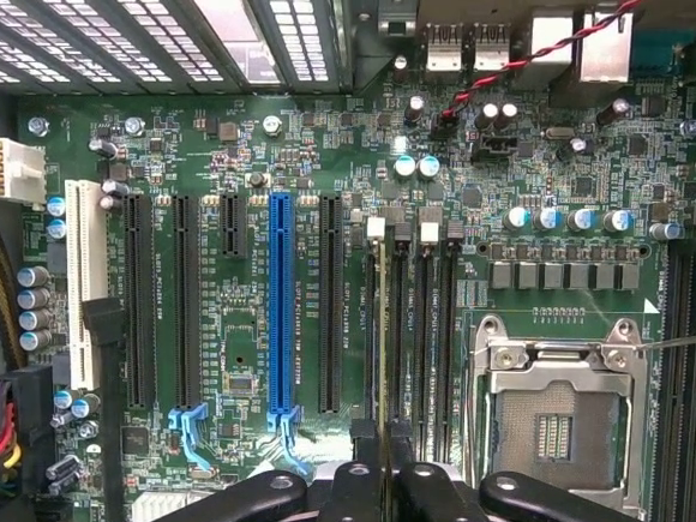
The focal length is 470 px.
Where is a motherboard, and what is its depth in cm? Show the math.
Position in the image: (322, 263)
Opposite edges: (47, 322), (666, 289)
Apparent size = √((666 - 47)² + (322 - 289)²) = 620 px
Real size ≈ 26.5 cm
Depth = focal length · real size / apparent size = 470 · 26.5 / 620 = 20.1 cm
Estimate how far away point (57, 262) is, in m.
0.201
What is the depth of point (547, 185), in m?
0.194
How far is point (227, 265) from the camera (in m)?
0.202
